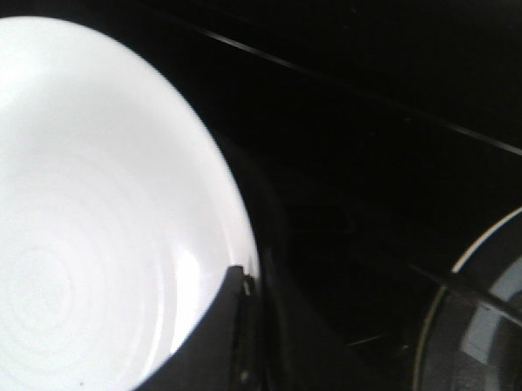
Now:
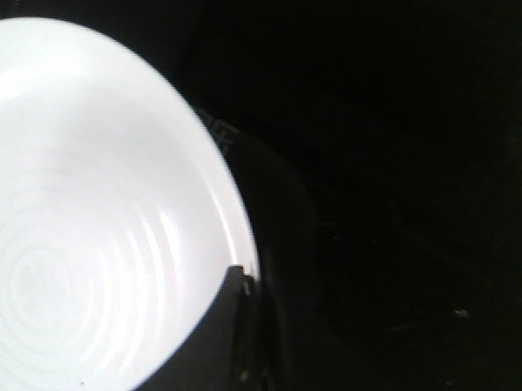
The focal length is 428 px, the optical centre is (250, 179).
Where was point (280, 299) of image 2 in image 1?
on the gripper
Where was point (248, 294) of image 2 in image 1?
on the gripper
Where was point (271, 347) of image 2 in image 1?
on the gripper
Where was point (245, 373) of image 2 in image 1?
on the gripper
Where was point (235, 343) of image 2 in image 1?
on the gripper
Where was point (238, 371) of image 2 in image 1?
on the gripper
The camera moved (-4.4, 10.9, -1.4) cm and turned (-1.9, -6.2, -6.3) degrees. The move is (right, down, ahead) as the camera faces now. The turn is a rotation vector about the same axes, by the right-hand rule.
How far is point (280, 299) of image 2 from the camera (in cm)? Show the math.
Same point in image 1: it moves with the camera, so can't triangulate
Estimated depth: about 9.1 cm
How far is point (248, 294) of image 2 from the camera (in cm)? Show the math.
Same point in image 1: it moves with the camera, so can't triangulate
Estimated depth: about 9.4 cm
